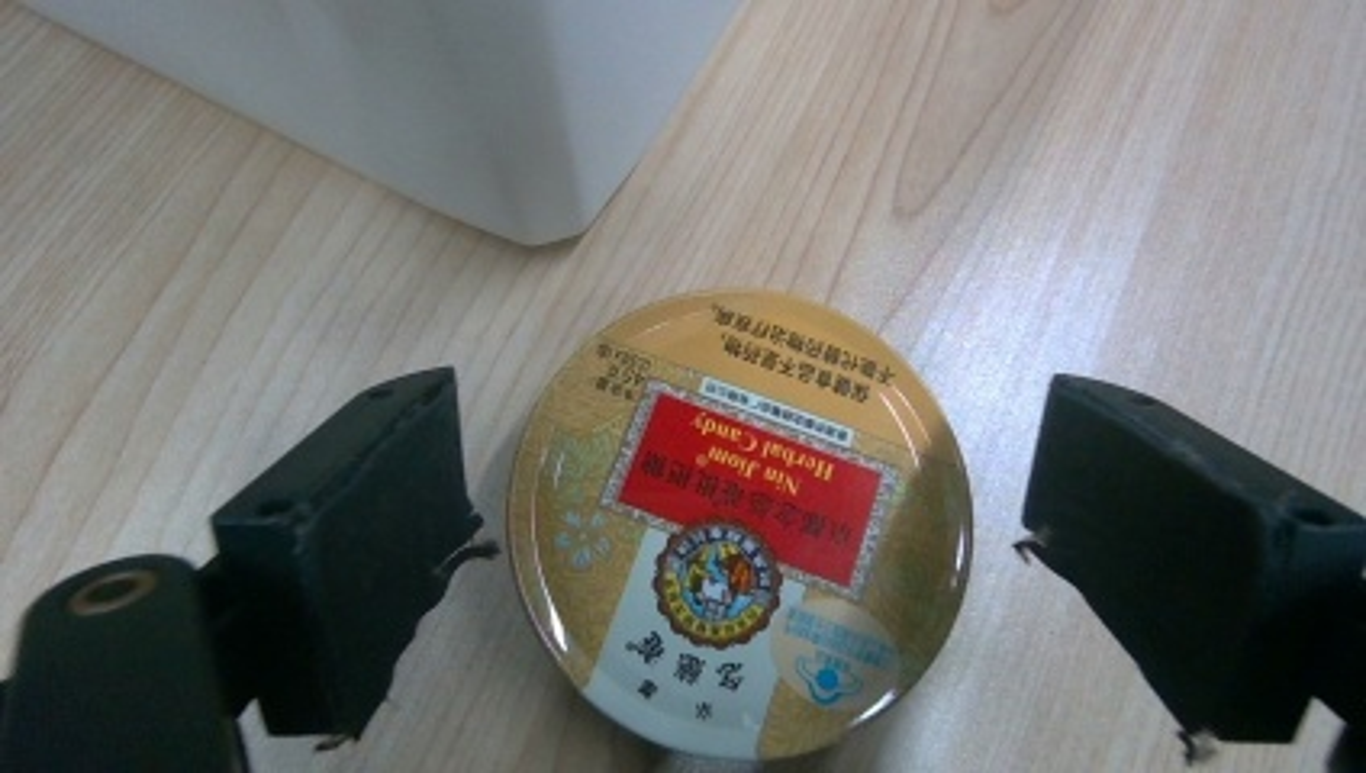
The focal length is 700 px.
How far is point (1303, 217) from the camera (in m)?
0.146
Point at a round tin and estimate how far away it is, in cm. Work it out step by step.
Pixel: (742, 507)
Endpoints: (510, 526), (968, 526)
Span in the image = 968 − 510 = 458 px
Real span ≈ 6.9 cm
Distance from the camera = focal length × real span ÷ span in the image = 700 × 6.9 ÷ 458 = 10.5 cm
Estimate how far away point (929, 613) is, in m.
0.102
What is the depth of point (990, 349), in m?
0.137
